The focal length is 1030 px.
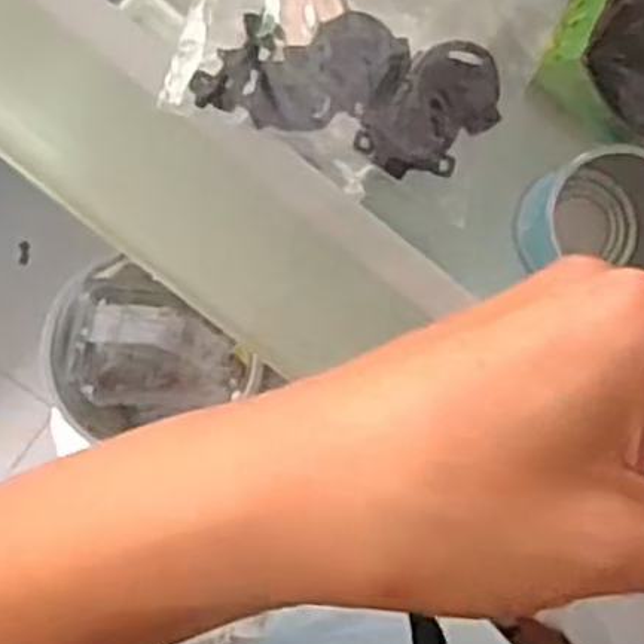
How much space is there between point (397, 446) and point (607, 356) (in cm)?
3.8

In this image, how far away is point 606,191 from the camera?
65.6cm

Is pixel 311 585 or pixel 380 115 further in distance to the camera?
pixel 380 115

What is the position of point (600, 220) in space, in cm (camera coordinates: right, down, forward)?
(18.2, -6.6, 66.2)

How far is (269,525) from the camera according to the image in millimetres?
171

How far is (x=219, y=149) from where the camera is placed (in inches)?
14.30

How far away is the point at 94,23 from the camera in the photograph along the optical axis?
0.368 m

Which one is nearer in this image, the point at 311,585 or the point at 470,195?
the point at 311,585

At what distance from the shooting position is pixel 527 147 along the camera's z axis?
2.149 ft

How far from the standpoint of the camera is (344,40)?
345mm

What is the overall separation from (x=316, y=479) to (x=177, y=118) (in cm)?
21.6

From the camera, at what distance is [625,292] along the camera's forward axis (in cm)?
17.5

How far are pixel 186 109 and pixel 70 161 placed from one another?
45 millimetres

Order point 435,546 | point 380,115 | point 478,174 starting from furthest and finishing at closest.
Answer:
point 478,174
point 380,115
point 435,546

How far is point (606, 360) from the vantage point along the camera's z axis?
6.69 inches

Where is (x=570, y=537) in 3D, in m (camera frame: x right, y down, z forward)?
(0.041, 0.036, 0.168)

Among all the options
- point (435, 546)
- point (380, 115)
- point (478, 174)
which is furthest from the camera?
point (478, 174)

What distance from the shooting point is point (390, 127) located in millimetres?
338

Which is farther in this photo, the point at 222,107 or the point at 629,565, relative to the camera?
the point at 222,107

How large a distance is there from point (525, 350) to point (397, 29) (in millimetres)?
198

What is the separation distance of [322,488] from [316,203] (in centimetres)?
21.6

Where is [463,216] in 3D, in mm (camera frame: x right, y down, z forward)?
(93, -69, 674)
